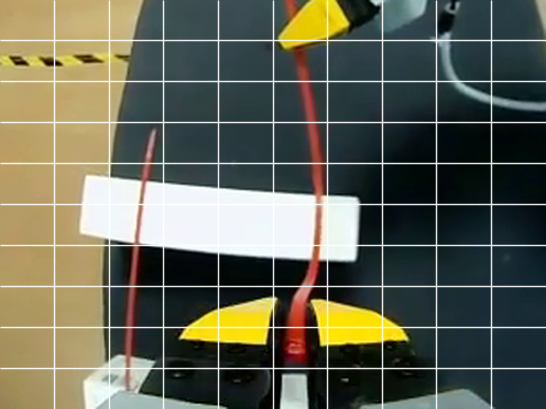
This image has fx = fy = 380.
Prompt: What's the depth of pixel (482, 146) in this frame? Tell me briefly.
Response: Pixel (482, 146) lies at roughly 47.8 centimetres from the camera.

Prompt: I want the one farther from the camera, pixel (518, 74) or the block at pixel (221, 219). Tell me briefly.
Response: Depth comparison of pixel (518, 74) and the block at pixel (221, 219): the farther is pixel (518, 74).

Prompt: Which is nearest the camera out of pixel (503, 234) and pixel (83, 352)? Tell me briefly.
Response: Depth-wise, of pixel (503, 234) and pixel (83, 352), the nearer is pixel (503, 234).

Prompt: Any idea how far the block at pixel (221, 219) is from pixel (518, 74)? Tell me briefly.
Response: Taking depth into account, the block at pixel (221, 219) and pixel (518, 74) are 50.3 centimetres apart.

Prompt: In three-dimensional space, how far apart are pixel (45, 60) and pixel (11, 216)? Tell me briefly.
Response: Pixel (11, 216) lies at a distance from pixel (45, 60) of about 64.6 centimetres.

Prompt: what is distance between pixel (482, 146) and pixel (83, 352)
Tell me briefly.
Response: distance from pixel (482, 146) to pixel (83, 352) is roughly 136.7 centimetres

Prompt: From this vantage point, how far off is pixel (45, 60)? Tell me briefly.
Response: From where the picture was taken, pixel (45, 60) is about 129.1 centimetres away.

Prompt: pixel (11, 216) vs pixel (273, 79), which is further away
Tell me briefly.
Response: Between pixel (11, 216) and pixel (273, 79), the more distant from the lens is pixel (11, 216).

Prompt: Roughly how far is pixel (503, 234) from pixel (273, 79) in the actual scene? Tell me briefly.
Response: Pixel (503, 234) and pixel (273, 79) sit about 38.9 centimetres from each other.

